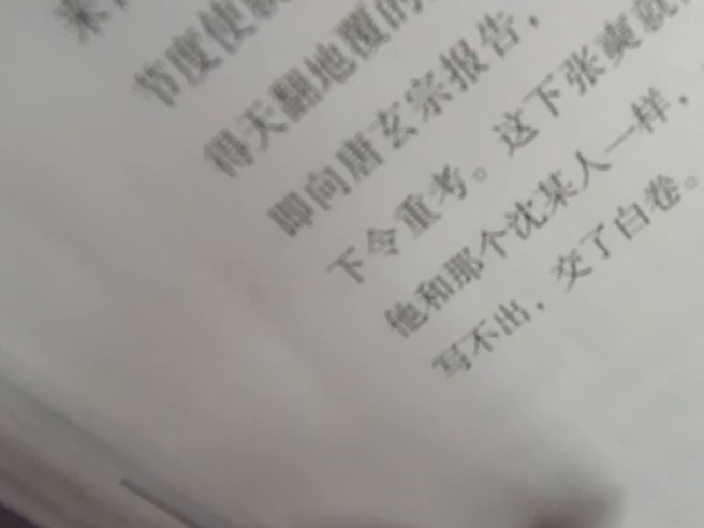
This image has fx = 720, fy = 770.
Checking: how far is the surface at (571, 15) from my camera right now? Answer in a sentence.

The surface at (571, 15) has a depth from the camera of 0.069 m.

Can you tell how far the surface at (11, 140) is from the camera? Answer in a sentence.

The picture puts the surface at (11, 140) at a depth of 0.078 m.

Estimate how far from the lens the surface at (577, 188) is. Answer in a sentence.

The camera is separated from the surface at (577, 188) by 0.078 m.

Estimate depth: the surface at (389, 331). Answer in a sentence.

The distance between the lens and the surface at (389, 331) is 0.087 m.

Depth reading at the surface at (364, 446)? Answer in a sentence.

Seen from the camera, the surface at (364, 446) lies at a depth of 0.094 m.

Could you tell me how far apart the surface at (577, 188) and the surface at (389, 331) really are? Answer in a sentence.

The straight-line distance between the surface at (577, 188) and the surface at (389, 331) is 0.027 m.

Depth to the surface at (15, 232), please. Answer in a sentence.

The camera sees the surface at (15, 232) at a depth of 0.082 m.

